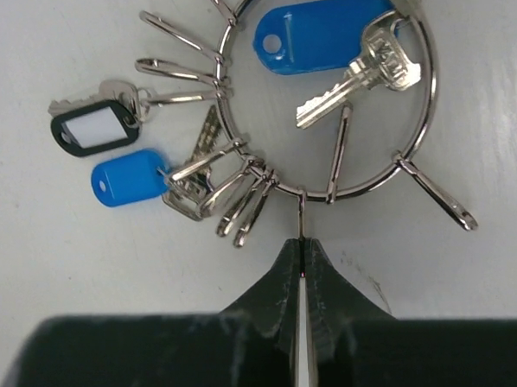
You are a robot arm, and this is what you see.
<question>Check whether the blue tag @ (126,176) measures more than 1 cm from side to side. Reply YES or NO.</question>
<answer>YES</answer>
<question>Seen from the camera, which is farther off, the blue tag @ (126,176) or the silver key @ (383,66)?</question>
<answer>blue tag</answer>
